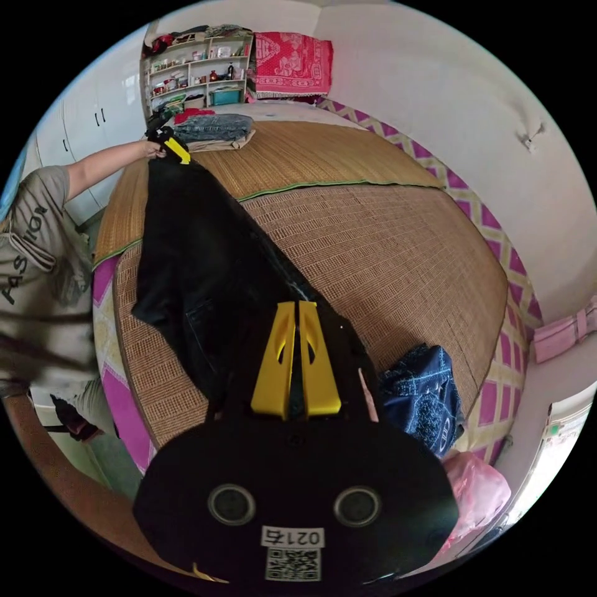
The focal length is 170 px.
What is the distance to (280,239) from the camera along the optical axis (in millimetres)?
668

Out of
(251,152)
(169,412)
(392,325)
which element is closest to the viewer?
(169,412)

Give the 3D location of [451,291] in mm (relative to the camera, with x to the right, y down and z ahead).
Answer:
(930, -57, 797)

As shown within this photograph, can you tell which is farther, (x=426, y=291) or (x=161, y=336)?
(x=426, y=291)

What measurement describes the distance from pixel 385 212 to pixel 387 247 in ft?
0.980

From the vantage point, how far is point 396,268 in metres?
0.748

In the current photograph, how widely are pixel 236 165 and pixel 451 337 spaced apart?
1.523m

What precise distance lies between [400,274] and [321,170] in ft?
2.631

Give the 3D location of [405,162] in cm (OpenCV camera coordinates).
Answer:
(132.3, -165.9, 146.3)

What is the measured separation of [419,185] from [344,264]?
5.061 ft

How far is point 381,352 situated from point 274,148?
143.0 cm

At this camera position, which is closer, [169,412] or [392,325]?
[169,412]

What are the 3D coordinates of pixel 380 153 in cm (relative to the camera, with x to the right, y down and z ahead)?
(93.2, -161.0, 137.5)

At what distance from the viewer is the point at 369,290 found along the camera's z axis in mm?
669

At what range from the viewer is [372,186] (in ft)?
3.268

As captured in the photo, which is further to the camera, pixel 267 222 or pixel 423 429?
pixel 267 222

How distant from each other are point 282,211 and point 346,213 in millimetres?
337

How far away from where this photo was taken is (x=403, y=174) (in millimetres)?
1257

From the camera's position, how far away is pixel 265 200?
742mm

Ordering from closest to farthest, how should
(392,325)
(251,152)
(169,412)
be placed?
(169,412) < (392,325) < (251,152)

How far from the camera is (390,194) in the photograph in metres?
1.015

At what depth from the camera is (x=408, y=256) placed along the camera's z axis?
31.58 inches

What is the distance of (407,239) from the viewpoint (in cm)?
85.2
